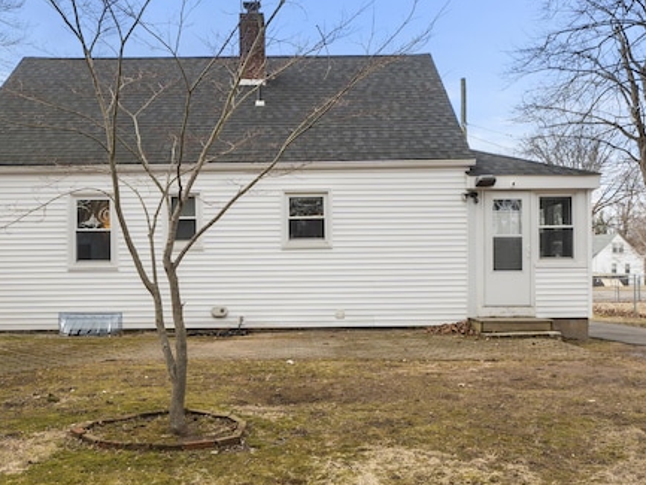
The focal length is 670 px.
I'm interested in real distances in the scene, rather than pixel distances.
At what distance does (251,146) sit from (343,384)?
23.0 ft

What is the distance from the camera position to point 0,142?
13.1 m

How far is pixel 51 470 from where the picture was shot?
4.26 m

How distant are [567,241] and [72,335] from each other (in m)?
9.47

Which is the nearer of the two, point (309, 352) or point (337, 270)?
point (309, 352)

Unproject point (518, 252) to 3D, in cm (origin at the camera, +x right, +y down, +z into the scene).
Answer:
(366, 20, 1285)

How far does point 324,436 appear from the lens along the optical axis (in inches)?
207

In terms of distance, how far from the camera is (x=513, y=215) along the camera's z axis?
510 inches

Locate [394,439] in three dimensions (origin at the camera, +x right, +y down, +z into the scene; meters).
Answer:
(0.55, 1.52, 5.19)

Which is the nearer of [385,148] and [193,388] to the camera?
[193,388]

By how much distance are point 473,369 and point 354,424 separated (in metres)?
3.50

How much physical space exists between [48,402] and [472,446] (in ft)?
13.2

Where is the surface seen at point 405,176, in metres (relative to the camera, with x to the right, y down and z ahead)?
(1.58, -1.27, 13.14)

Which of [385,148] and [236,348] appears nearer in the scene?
[236,348]

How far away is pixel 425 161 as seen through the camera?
42.6 feet

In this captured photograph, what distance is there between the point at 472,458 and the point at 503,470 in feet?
0.94

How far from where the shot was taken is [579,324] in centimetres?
1278

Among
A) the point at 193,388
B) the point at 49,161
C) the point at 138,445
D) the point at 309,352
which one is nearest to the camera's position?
the point at 138,445

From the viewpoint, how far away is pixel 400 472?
4393 millimetres

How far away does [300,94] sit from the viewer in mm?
15143

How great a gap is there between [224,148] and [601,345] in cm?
765

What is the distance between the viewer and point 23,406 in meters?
6.22

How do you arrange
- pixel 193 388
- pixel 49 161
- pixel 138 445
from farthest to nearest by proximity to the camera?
pixel 49 161 → pixel 193 388 → pixel 138 445
